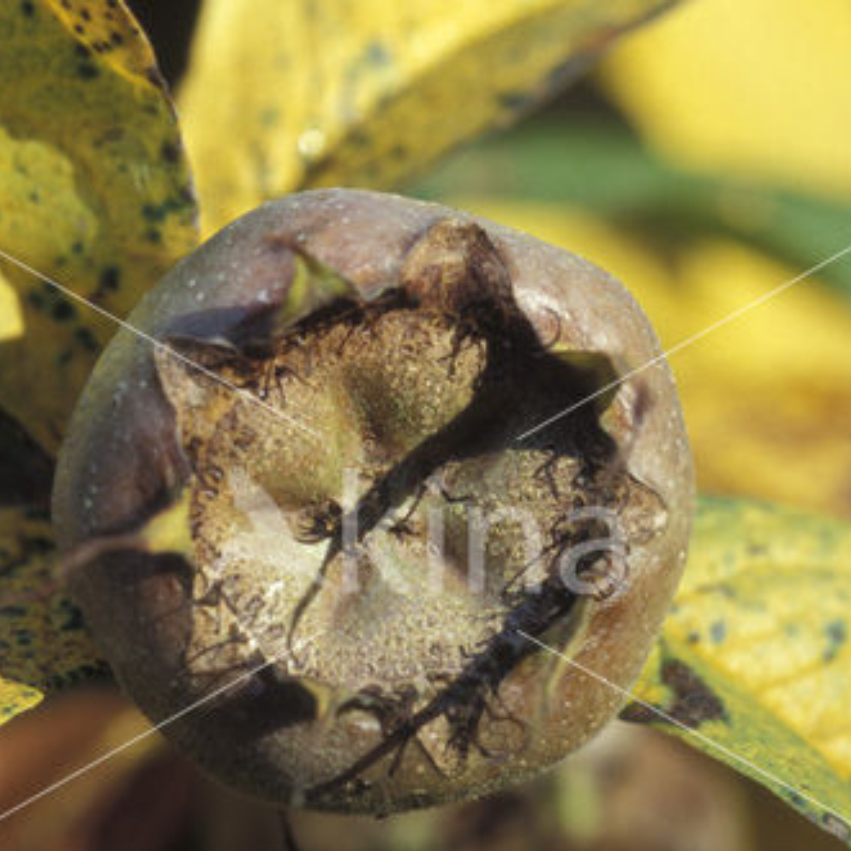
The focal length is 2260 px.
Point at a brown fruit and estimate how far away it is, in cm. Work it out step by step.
Pixel: (379, 505)
Endpoints: (80, 602), (677, 402)
Apparent size = √((677 - 80)² + (602 - 402)²) = 630 px
Real size ≈ 3.5 cm
Distance from the camera = focal length · real size / apparent size = 2260 · 3.5 / 630 = 12.6 cm
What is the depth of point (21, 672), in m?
0.134
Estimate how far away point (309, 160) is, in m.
0.167
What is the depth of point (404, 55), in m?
0.170
